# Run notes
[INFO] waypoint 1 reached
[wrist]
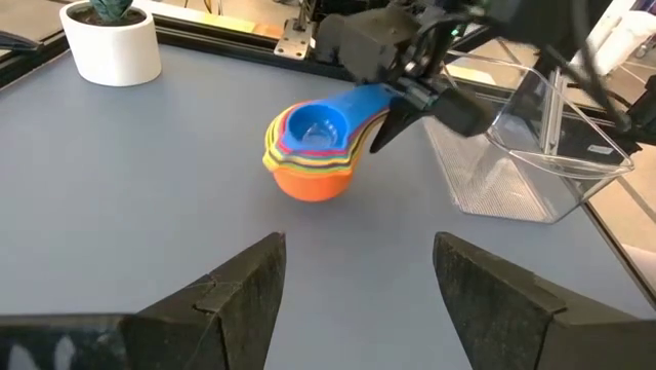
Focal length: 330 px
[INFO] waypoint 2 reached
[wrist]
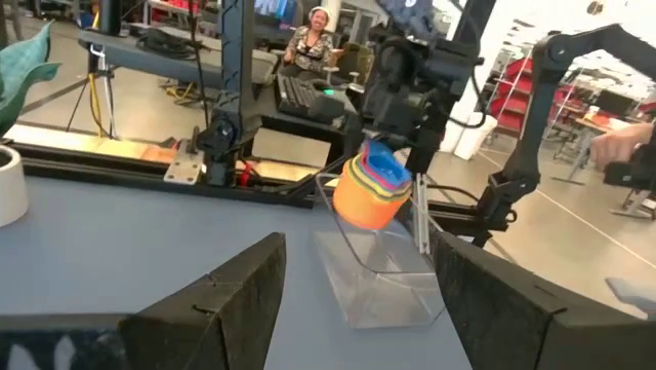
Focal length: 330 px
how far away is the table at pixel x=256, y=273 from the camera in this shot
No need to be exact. Roughly 8 cm
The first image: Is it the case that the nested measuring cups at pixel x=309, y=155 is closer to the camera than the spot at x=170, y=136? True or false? True
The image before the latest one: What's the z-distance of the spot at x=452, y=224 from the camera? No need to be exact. Roughly 35 cm
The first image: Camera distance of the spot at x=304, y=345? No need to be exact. Roughly 24 cm
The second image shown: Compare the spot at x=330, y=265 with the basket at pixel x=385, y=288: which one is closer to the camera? The basket at pixel x=385, y=288
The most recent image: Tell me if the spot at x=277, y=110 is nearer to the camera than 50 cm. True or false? False
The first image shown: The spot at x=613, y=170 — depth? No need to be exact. Roughly 30 cm
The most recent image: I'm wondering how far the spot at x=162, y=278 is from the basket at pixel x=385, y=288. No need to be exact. Roughly 25 cm
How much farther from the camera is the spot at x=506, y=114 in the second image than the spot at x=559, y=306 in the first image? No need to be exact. 477 cm
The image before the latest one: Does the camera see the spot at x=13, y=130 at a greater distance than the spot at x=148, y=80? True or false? False
